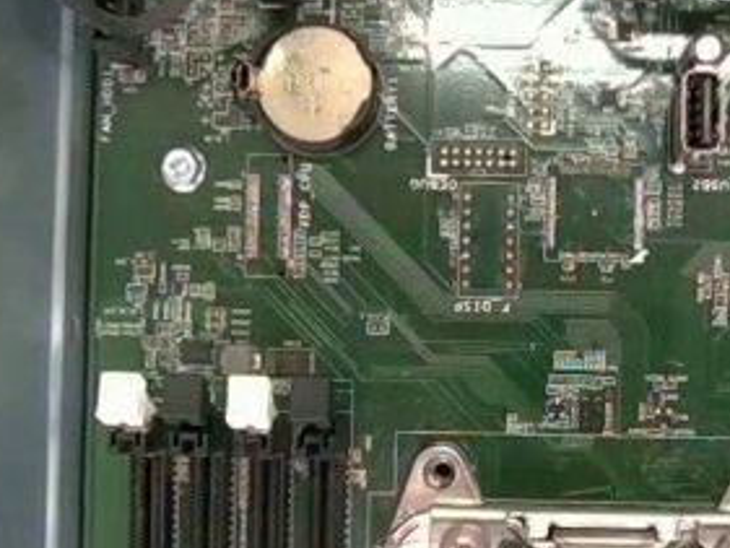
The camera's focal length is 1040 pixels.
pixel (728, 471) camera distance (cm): 17.0
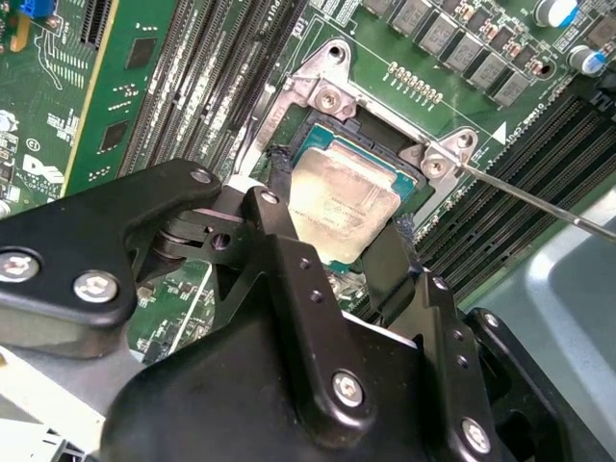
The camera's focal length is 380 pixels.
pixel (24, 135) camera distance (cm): 14.3
